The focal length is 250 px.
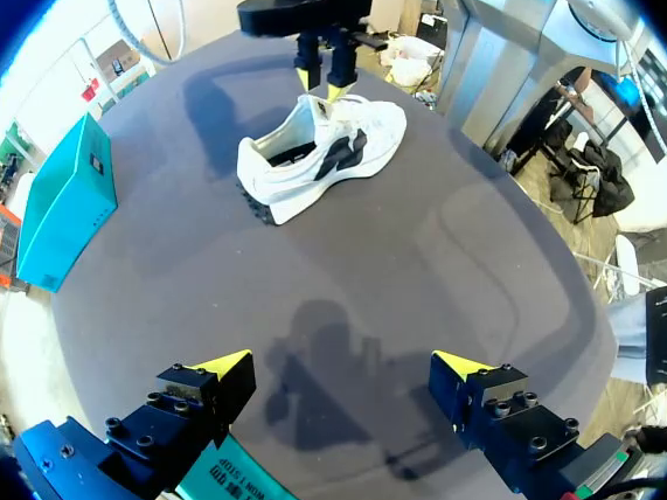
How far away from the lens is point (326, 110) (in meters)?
0.271

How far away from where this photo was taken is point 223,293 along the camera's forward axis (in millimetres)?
304

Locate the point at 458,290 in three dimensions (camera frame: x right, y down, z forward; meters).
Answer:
(0.171, 0.054, 0.306)

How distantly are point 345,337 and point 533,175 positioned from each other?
6.543 ft

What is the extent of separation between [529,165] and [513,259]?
181.1 cm

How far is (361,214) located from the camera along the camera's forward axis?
1.132 feet

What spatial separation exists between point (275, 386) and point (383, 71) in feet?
7.689

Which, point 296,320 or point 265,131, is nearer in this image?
point 296,320

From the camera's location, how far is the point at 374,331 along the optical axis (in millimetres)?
288

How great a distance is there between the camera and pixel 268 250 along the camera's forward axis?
1.067ft

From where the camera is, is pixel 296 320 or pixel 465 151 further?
pixel 465 151

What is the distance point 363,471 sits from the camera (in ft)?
0.720

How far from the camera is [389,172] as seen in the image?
0.372 metres

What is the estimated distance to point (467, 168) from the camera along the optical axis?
0.382 metres

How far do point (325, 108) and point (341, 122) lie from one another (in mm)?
28

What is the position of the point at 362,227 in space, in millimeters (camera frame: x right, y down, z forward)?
(40, -31, 338)

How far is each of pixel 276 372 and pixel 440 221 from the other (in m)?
0.309

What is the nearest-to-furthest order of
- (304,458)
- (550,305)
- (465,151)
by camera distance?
1. (304,458)
2. (550,305)
3. (465,151)

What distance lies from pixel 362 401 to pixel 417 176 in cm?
33.7

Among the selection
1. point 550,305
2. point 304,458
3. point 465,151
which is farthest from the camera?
point 465,151

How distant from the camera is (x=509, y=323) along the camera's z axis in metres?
0.287

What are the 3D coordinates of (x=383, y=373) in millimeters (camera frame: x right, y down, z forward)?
(60, 150, 270)
